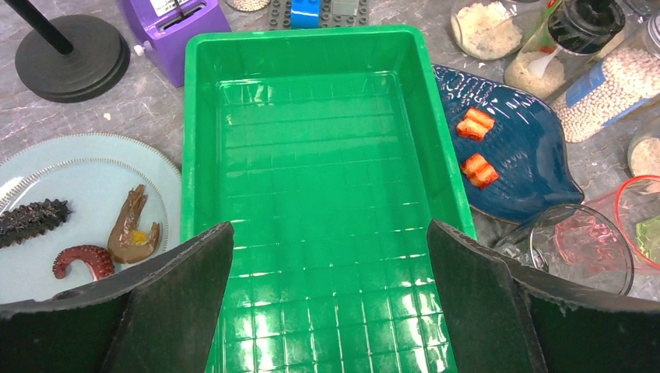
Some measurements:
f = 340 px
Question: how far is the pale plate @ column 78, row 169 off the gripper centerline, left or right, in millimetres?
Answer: Should be 256 mm to the left.

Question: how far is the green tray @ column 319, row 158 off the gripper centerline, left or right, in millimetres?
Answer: Should be 14 mm to the left.

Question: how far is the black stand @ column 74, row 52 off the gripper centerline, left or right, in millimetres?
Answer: Should be 288 mm to the left.

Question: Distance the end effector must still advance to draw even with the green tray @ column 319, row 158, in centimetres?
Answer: Around 18 cm forward.

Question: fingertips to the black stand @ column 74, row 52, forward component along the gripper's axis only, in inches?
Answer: The black stand @ column 74, row 52 is 11 in ahead.

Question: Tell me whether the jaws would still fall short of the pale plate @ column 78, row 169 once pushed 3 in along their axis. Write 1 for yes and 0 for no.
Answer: 1

